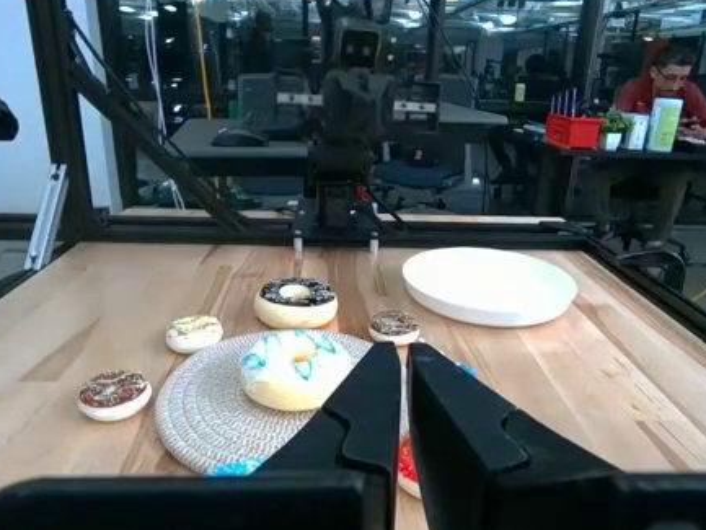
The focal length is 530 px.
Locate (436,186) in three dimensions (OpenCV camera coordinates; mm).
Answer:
(485, -453, 3081)

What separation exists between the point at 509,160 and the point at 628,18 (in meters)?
1.35

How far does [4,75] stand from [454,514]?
3.53 meters

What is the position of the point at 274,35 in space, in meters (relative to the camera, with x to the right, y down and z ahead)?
(-0.541, -1.594, 3.689)

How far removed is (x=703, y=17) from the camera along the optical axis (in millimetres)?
3479

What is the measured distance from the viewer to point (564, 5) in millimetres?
3463

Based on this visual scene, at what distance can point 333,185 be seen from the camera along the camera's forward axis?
73.7cm

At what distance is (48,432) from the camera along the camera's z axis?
364mm

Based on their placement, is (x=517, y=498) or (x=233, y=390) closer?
(x=517, y=498)

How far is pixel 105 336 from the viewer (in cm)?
49.5

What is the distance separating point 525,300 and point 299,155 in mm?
726

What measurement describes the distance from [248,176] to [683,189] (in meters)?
2.29

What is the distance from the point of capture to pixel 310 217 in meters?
0.76

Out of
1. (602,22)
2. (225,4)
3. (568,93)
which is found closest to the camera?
(568,93)

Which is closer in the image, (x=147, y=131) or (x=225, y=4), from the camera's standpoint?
(x=147, y=131)

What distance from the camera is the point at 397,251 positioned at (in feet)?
2.45

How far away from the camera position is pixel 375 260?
0.71m

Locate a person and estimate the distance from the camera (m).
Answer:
(666, 79), 2.461 m
